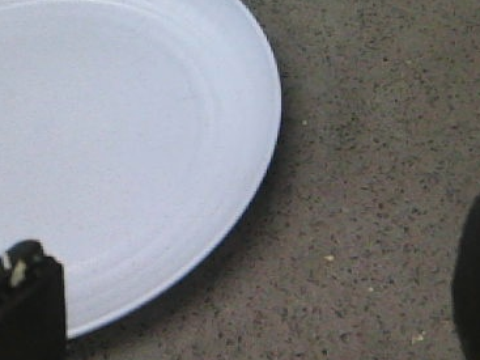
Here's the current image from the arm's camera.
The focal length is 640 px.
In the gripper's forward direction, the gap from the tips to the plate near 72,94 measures 8.1 in.
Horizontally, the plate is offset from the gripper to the left.
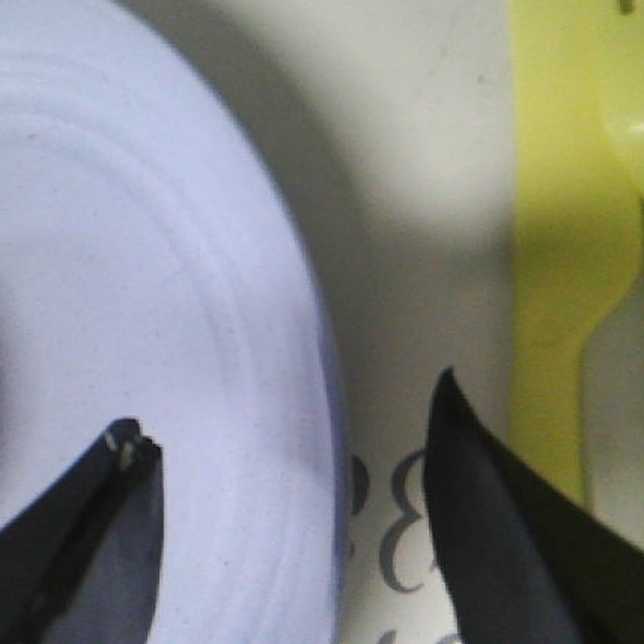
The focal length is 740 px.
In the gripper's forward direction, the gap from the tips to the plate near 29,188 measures 3.7 in.
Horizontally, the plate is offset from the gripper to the left.
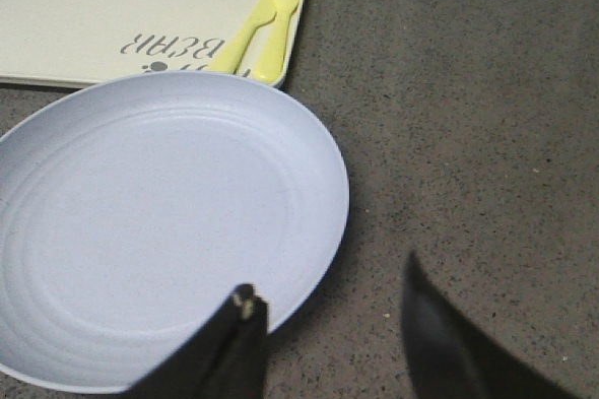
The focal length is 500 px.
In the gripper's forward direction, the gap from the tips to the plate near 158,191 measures 8.0 in.
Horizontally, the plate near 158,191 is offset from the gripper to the left.
